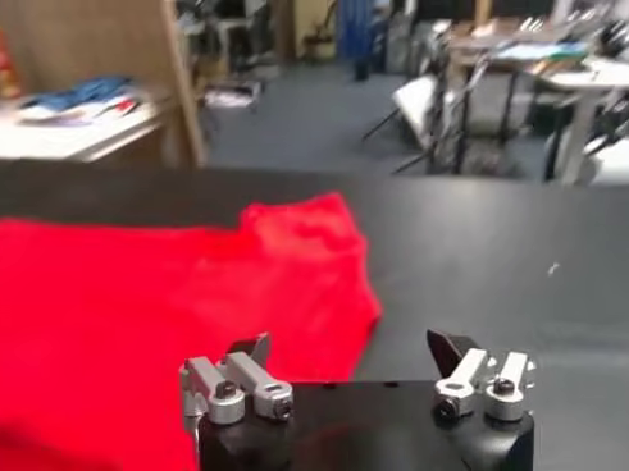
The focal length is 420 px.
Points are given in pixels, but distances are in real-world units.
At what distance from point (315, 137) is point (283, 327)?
3.32 metres

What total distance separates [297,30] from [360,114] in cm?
293.2

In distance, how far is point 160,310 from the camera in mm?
410

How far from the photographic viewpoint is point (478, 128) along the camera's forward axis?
3436mm

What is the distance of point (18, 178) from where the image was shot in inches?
29.92

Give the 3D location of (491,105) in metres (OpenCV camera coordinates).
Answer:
(1.565, -1.147, 3.673)

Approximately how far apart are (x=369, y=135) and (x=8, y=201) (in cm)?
306.3

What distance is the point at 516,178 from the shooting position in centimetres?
263.0

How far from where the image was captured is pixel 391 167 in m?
2.92

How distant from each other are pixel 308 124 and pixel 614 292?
3688 millimetres

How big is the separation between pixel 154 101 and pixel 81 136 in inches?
11.61

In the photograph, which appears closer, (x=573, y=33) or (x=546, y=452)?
(x=546, y=452)

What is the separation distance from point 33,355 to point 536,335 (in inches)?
17.35

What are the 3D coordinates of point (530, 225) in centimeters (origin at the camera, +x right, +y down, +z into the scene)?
(28.4, -1.3, 54.0)

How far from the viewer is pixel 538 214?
565 mm

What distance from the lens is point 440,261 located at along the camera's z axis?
1.581 feet

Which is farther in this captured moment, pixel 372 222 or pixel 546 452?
pixel 372 222

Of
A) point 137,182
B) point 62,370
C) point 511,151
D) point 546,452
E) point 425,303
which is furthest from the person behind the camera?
point 511,151

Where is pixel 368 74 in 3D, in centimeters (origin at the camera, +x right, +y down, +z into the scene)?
(75.2, -222.1, 584.1)

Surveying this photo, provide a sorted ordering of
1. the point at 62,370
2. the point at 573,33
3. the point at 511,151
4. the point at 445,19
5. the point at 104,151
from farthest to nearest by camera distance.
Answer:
the point at 511,151
the point at 573,33
the point at 445,19
the point at 104,151
the point at 62,370

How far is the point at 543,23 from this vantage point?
3.27 meters

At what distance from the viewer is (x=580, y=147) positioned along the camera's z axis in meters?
1.53
